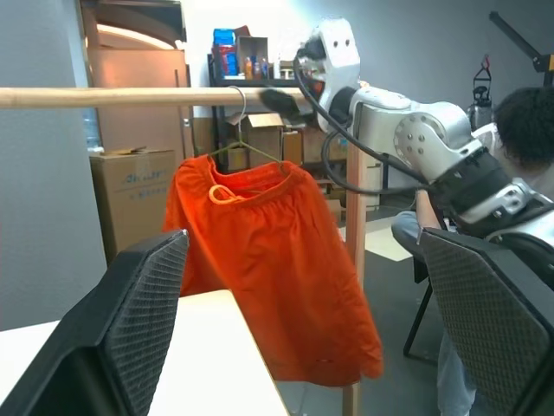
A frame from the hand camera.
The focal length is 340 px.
(1) From where this photo was taken, how far away is point (x=231, y=276)?
a: 23 inches
b: 86 inches
c: 44 inches
d: 166 inches
Solution: a
(2) How far back from the lens is point (x=370, y=347)?
a: 16 inches
b: 23 inches
Solution: b
(3) Is point (x=302, y=176) at less than 50 inches from the camera?
a: Yes
b: No
Solution: a
(4) What's farther from the viewpoint: point (x=101, y=319) or point (x=445, y=266)?
a: point (x=101, y=319)
b: point (x=445, y=266)
Solution: b
(5) Along the viewing direction, how far away is point (x=510, y=252)?
a: 3 inches
b: 8 inches
c: 5 inches
d: 14 inches
Solution: a
